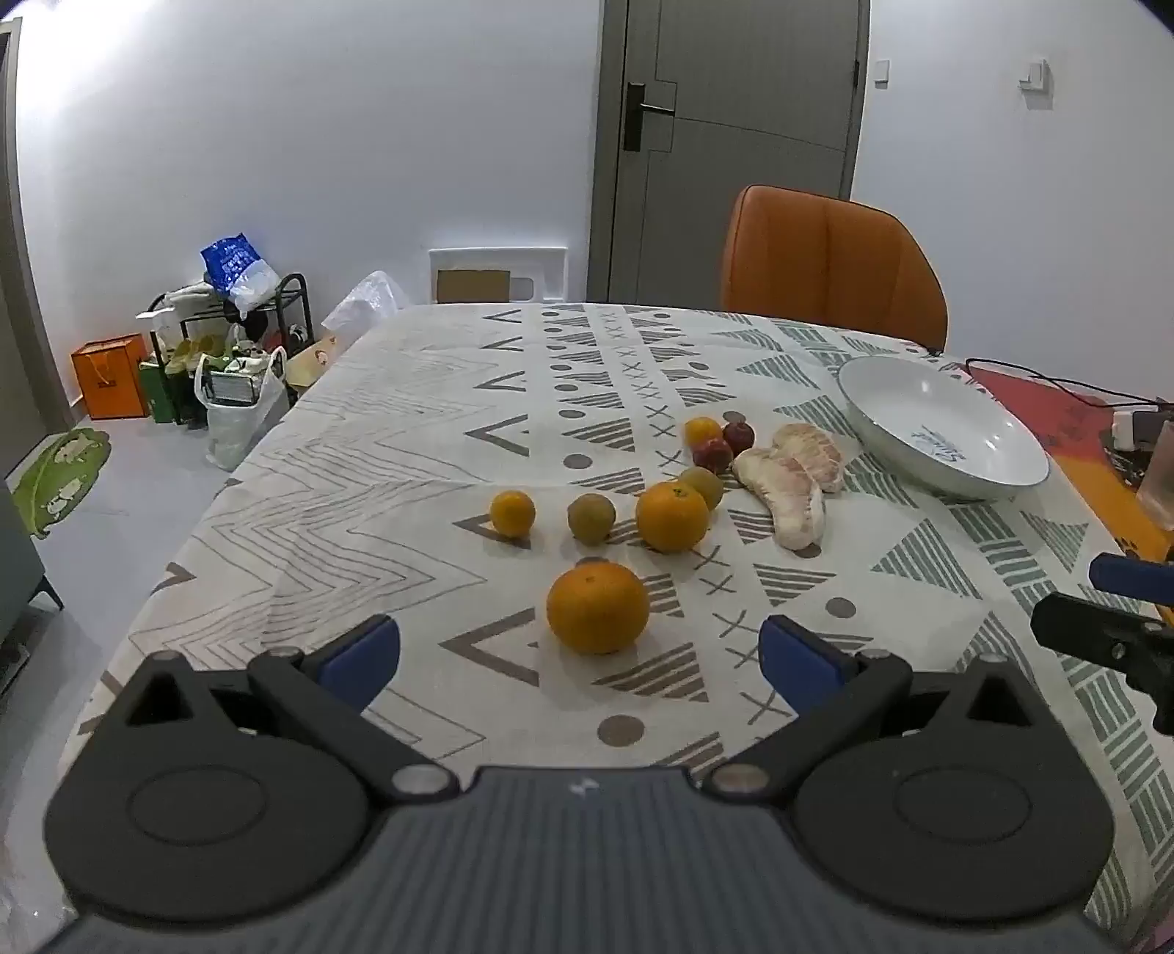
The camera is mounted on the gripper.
Suppose the image is cut down the middle and the two halves trade places. Would the part of the white plate at (915, 415) then sit in the right-hand half? no
Suppose someone pokes the white plate at (915, 415) so it slides right in the picture; does it go away from the centre or toward the centre of the frame? away from the centre
